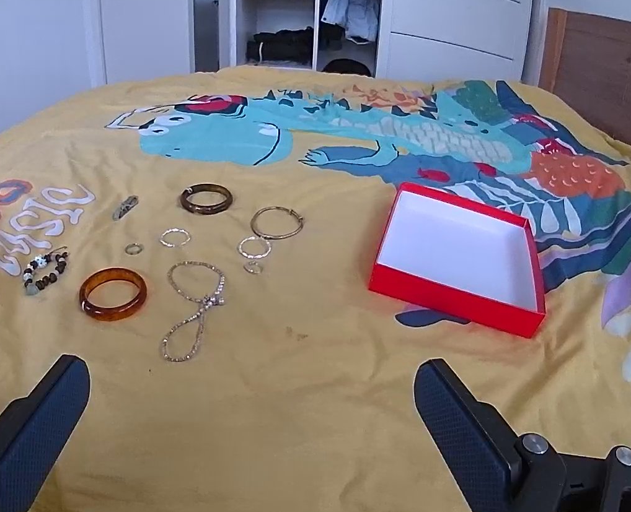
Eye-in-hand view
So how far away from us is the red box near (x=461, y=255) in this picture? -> approx. 482 mm
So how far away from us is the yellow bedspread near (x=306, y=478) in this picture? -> approx. 242 mm
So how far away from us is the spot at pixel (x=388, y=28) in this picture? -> approx. 1460 mm
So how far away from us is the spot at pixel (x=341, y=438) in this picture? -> approx. 271 mm
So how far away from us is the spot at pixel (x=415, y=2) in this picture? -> approx. 1381 mm
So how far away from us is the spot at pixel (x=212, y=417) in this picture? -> approx. 271 mm
